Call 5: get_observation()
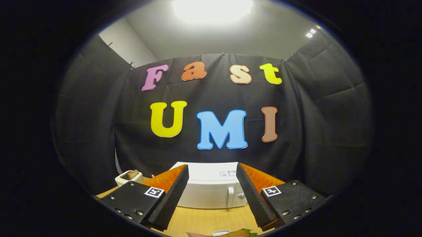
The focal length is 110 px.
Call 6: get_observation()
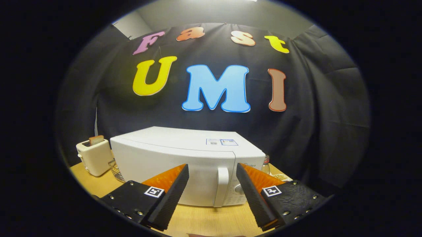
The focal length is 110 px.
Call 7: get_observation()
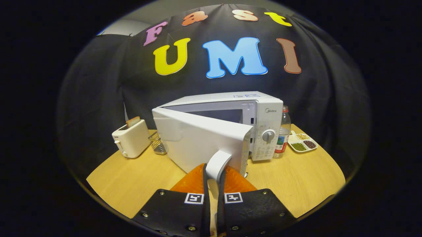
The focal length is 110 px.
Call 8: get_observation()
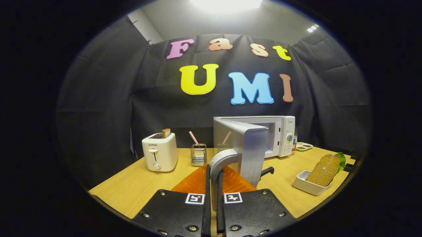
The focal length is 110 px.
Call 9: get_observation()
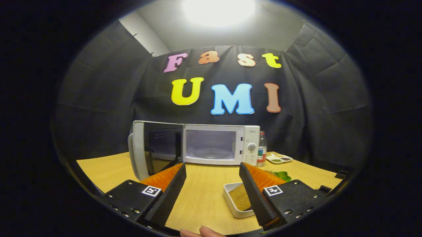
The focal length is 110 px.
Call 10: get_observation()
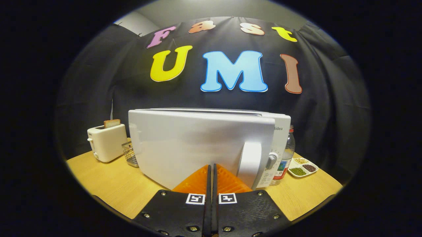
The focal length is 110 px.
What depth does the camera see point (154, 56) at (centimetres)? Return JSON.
{"result_cm": 56}
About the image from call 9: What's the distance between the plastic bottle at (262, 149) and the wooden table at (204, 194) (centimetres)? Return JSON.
{"result_cm": 36}
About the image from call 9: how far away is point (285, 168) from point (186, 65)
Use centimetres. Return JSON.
{"result_cm": 129}
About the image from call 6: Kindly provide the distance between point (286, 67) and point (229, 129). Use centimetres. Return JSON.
{"result_cm": 63}
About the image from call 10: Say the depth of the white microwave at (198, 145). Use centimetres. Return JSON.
{"result_cm": 14}
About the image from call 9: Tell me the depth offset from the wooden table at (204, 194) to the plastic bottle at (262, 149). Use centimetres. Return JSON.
{"result_cm": 22}
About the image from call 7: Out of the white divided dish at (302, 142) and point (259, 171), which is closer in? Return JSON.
{"result": "point (259, 171)"}
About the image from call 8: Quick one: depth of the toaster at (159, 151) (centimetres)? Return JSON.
{"result_cm": 37}
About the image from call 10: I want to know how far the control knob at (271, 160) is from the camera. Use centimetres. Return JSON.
{"result_cm": 20}
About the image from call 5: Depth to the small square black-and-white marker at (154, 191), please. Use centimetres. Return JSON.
{"result_cm": 7}
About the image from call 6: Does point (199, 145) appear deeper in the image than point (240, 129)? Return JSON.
{"result": false}
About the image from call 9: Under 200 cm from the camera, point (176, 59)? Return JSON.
{"result": true}
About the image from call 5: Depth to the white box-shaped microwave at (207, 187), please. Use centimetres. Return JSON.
{"result_cm": 39}
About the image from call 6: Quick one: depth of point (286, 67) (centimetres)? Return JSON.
{"result_cm": 52}
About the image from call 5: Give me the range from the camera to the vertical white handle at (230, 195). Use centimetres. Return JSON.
{"result_cm": 38}
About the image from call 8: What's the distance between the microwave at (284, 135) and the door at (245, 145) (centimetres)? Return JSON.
{"result_cm": 44}
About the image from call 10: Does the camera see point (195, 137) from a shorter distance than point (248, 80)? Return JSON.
{"result": true}
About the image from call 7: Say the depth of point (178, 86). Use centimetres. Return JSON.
{"result_cm": 64}
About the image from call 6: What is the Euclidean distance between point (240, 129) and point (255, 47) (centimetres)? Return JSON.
{"result_cm": 66}
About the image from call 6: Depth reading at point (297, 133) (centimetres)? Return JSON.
{"result_cm": 54}
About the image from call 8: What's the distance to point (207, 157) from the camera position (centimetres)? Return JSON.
{"result_cm": 54}
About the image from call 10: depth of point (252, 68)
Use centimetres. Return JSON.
{"result_cm": 48}
